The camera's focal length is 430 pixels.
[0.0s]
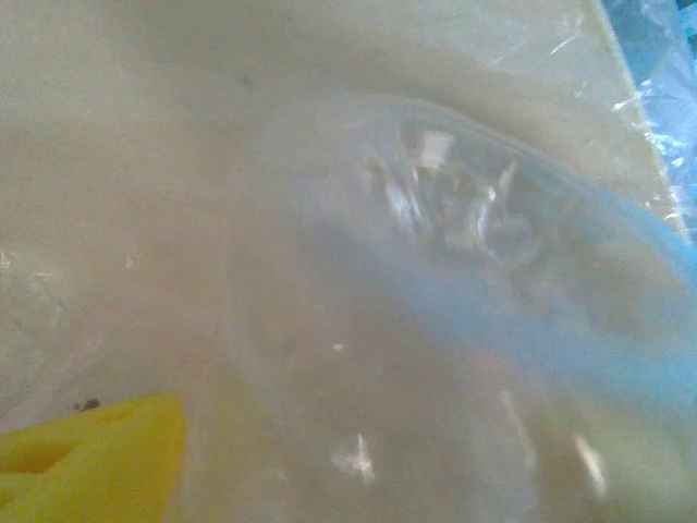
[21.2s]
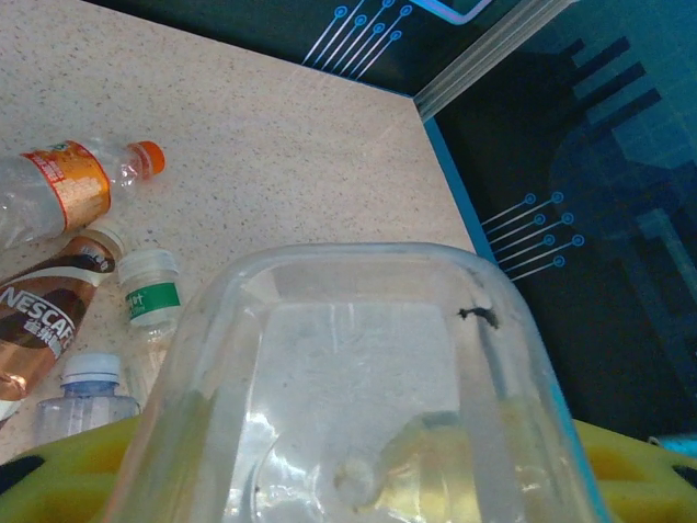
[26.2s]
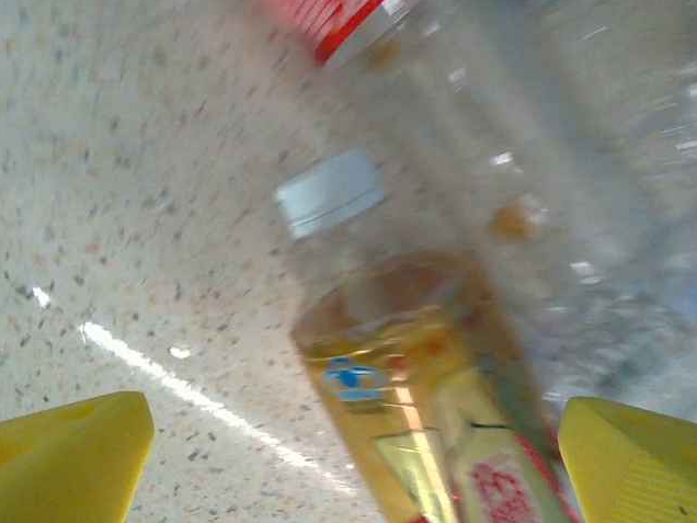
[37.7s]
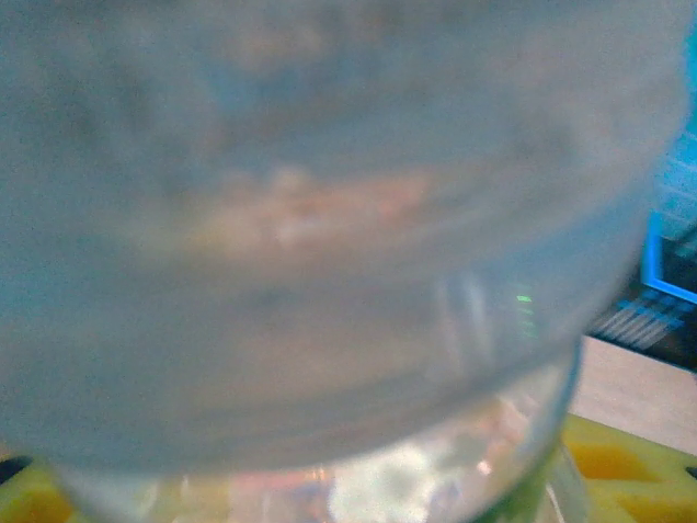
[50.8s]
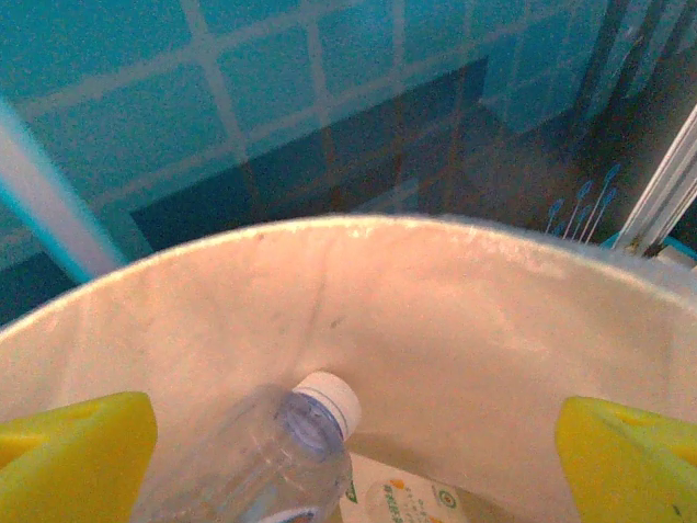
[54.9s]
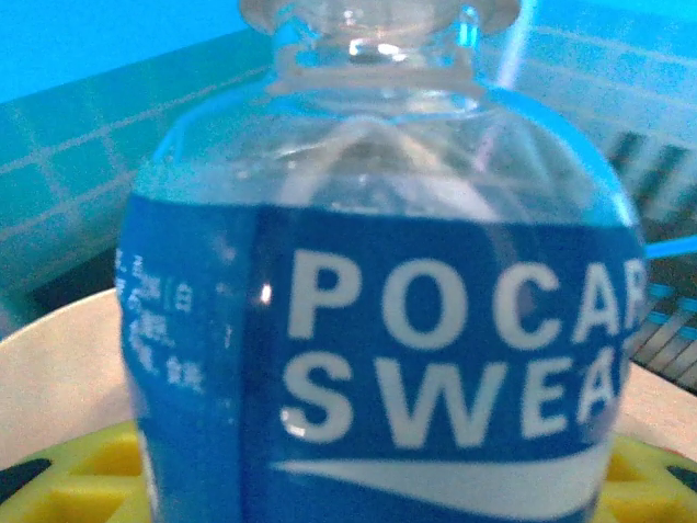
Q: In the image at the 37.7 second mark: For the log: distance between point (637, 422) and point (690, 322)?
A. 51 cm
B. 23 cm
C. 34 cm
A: B.
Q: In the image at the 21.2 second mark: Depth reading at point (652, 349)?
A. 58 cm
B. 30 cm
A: A.
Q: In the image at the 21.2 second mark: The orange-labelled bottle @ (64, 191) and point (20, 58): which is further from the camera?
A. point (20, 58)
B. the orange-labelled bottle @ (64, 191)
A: A.
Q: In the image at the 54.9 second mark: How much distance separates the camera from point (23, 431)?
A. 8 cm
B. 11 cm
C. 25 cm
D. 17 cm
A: C.
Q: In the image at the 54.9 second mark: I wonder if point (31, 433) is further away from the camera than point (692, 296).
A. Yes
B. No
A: B.
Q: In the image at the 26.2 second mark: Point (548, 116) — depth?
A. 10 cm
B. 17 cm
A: B.
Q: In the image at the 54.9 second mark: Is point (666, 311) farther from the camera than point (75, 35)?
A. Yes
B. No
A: A.
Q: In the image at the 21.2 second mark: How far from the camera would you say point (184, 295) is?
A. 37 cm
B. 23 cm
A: A.
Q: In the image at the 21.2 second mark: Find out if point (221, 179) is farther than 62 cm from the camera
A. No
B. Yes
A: A.
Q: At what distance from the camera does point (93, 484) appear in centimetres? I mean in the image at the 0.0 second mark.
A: 7 cm
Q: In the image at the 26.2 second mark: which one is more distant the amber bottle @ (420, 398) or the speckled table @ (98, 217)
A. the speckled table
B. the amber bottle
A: A.
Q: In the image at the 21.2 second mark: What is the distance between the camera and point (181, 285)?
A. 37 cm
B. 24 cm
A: A.
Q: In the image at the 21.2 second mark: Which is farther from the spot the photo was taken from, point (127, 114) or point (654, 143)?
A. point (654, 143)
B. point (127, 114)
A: A.
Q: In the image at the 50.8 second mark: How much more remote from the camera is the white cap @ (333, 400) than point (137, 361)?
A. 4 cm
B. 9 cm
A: A.
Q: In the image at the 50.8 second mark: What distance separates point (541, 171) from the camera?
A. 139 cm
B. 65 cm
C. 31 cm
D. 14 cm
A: C.
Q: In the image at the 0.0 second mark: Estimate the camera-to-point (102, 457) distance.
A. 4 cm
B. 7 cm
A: B.
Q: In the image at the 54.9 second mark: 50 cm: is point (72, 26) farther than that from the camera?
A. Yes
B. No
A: B.
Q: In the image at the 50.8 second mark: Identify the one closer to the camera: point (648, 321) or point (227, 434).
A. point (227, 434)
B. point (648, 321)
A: B.
